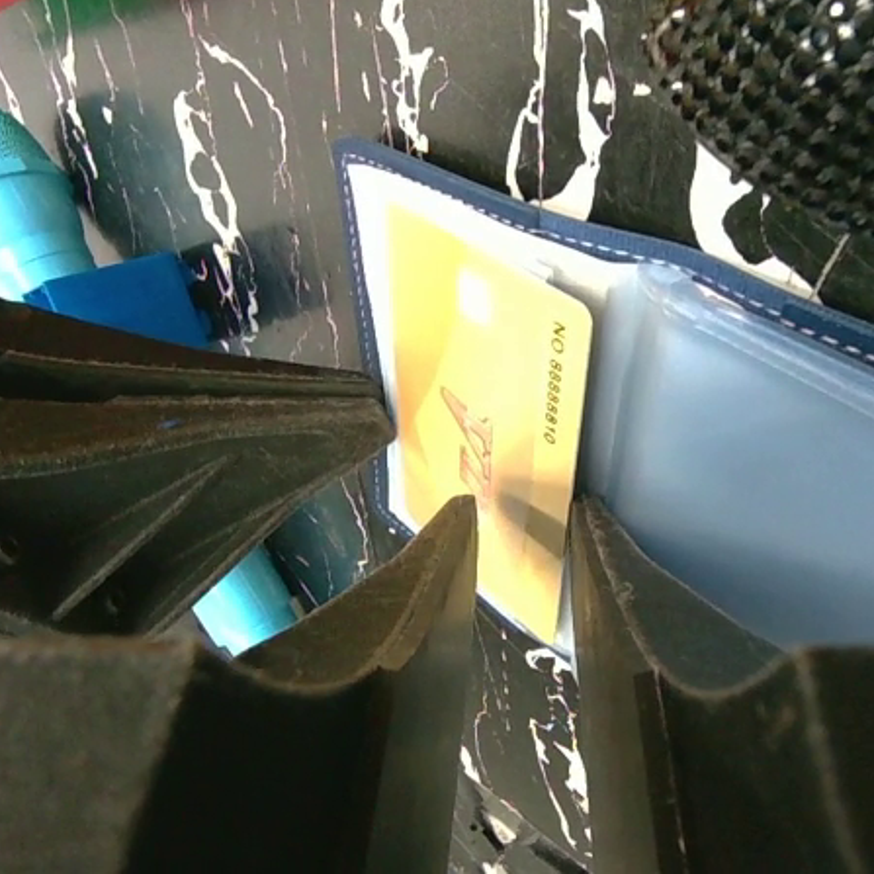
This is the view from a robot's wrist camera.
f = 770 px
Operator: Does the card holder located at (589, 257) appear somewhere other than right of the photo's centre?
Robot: no
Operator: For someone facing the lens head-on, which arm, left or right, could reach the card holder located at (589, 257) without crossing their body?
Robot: left
